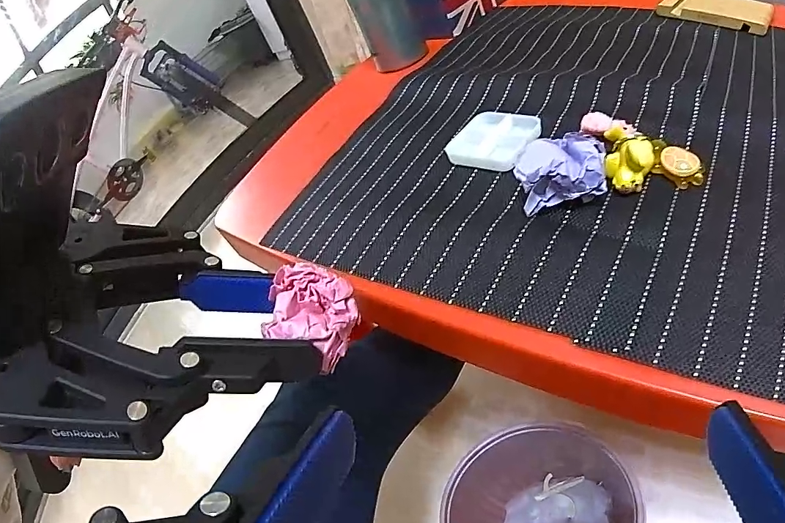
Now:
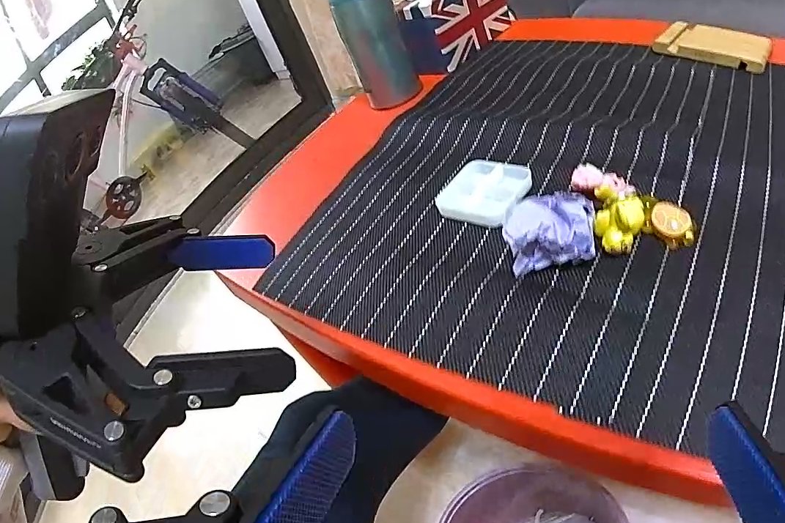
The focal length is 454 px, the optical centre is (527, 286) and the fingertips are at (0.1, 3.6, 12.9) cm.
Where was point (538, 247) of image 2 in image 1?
[550, 183]
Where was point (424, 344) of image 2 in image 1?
[436, 282]
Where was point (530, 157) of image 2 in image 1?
[539, 107]
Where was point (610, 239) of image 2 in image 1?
[620, 178]
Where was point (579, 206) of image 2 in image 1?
[590, 145]
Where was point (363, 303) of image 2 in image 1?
[374, 247]
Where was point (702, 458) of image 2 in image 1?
[720, 386]
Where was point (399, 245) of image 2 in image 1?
[410, 192]
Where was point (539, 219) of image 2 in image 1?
[551, 156]
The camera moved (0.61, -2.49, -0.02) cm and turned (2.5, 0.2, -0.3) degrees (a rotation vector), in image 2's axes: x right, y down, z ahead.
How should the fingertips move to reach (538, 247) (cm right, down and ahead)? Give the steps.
In image 1: (550, 183)
Lens distortion: small
Corrected for the turn = (550, 183) rotated by (-2.5, -0.2, 0.3) degrees = (549, 204)
Disparity in y = 204 - 247 = -43 px
Pixels from centre = 204 - 286 = -82 px
Depth = (focal length * move down - pixels from centre * move ahead) / disparity = (454 * (-2.49) - (-82) * (-0.02)) / (-43) = (-1130.46 - 1.64) / (-43) = -1132.1 / (-43) = 26.3 cm
Right of the camera = (x - centre x) * depth / focal length = (538 - 527) * 26.3 / 454 = 0.6 cm
Down from the camera = (y - centre y) * depth / focal length = (247 - 286) * 26.3 / 454 = -2.3 cm
Offset = (right, down, depth) - fingertips = (0.6, -2.3, 26.3) - (0.1, 3.6, 12.9) = (0.5, -5.9, 13.4) cm
Between the fingers? no
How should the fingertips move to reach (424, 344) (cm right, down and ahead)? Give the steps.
In image 1: (436, 282)
Lens distortion: small
Corrected for the turn = (436, 282) rotated by (-2.5, -0.2, 0.3) degrees = (434, 301)
Disparity in y = 301 - 344 = -43 px
Pixels from centre = 301 - 286 = 15 px
Depth = (focal length * move down - pixels from centre * move ahead) / disparity = (454 * (-2.49) - 15 * (-0.02)) / (-43) = (-1130.46 - (-0.3)) / (-43) = -1130.16 / (-43) = 26.3 cm
Right of the camera = (x - centre x) * depth / focal length = (424 - 527) * 26.3 / 454 = -6.0 cm
Down from the camera = (y - centre y) * depth / focal length = (344 - 286) * 26.3 / 454 = 3.4 cm
Offset = (right, down, depth) - fingertips = (-6.0, 3.4, 26.3) - (0.1, 3.6, 12.9) = (-6.1, -0.2, 13.4) cm
Between the fingers? no
